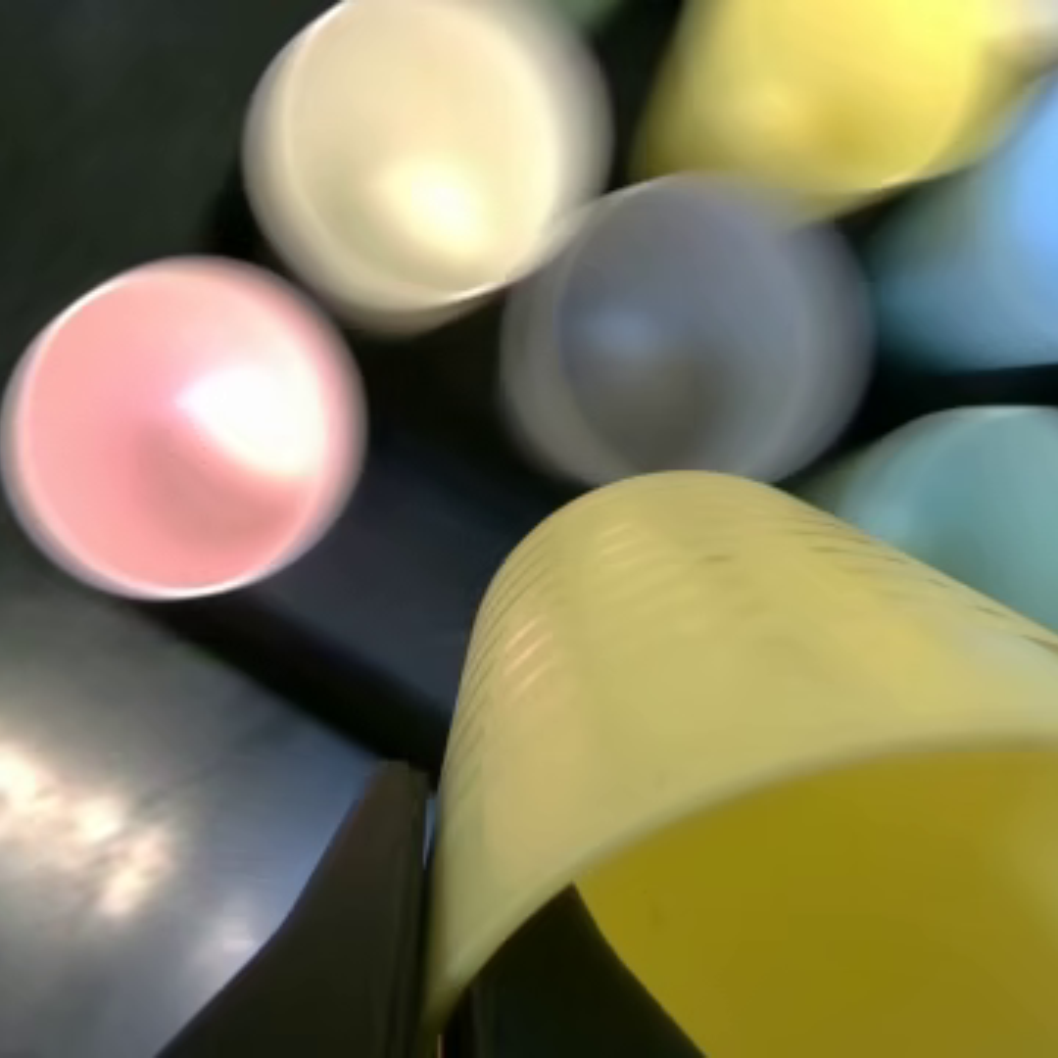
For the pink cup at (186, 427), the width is 0.080 m.
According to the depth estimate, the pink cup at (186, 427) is 0.225 m from the camera.
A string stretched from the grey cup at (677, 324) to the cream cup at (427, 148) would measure 0.075 m.
